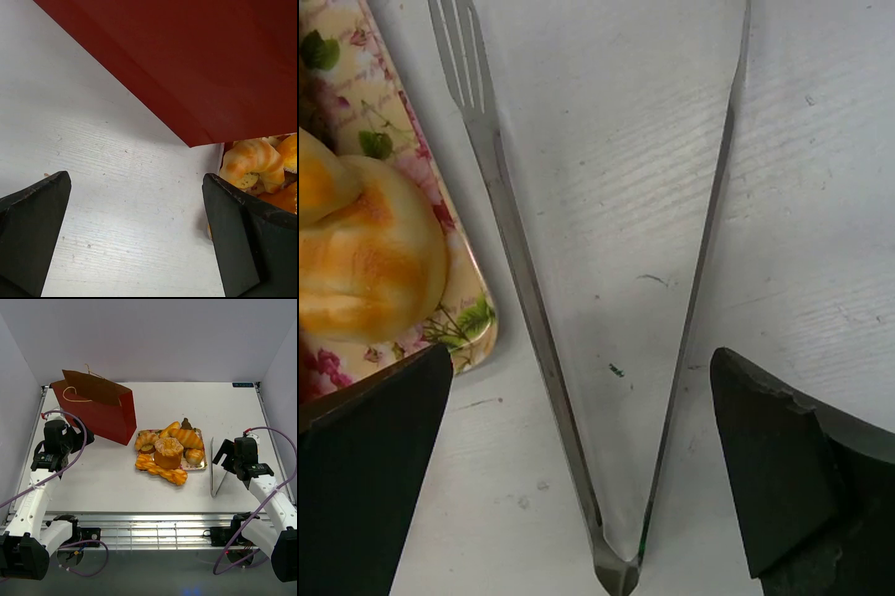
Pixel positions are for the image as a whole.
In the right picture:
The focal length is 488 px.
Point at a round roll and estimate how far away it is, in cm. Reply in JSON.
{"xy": [357, 266], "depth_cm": 19.0}
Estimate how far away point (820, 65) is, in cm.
18.1
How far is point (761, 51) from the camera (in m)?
0.185
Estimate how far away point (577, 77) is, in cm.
20.4
